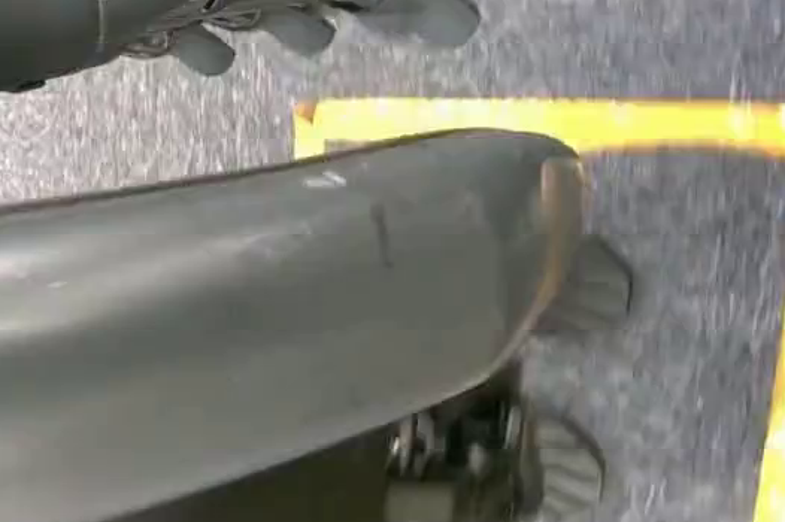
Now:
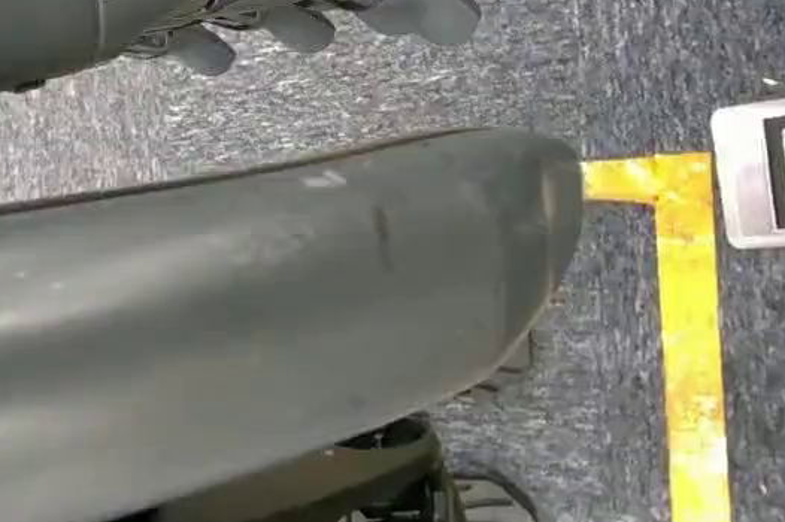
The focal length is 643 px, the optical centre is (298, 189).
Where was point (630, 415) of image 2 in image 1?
[730, 382]
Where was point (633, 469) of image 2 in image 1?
[722, 438]
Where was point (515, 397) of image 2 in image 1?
[603, 345]
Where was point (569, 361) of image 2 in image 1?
[671, 316]
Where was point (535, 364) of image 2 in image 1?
[630, 315]
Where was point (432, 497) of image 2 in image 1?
[506, 415]
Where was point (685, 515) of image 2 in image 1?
[773, 497]
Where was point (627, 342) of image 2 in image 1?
[742, 306]
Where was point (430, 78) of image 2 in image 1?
out of view
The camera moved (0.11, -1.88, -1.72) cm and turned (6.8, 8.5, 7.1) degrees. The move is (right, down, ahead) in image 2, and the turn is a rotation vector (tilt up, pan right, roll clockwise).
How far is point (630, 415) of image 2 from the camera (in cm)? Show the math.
Match in image 1: (730, 382)
Lens distortion: small
Without the rotation = (730, 382) rotated by (-6.8, -8.5, -7.1) degrees = (639, 400)
Parallax in y = 400 - 415 = -15 px
Pixels from centre = 400 - 189 = 211 px
Depth = (focal length * move down - pixels from centre * move ahead) / parallax = (643 * (-1.88) - 211 * (-1.72)) / (-15) = (-1208.84 - (-362.92)) / (-15) = -845.92 / (-15) = 56.4 cm
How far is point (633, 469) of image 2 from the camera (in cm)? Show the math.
Match in image 1: (722, 438)
Lens distortion: small
Without the rotation = (722, 438) rotated by (-6.8, -8.5, -7.1) degrees = (643, 456)
Parallax in y = 456 - 469 = -13 px
Pixels from centre = 456 - 189 = 267 px
Depth = (focal length * move down - pixels from centre * move ahead) / parallax = (643 * (-1.88) - 267 * (-1.72)) / (-13) = (-1208.84 - (-459.24)) / (-13) = -749.6 / (-13) = 57.7 cm
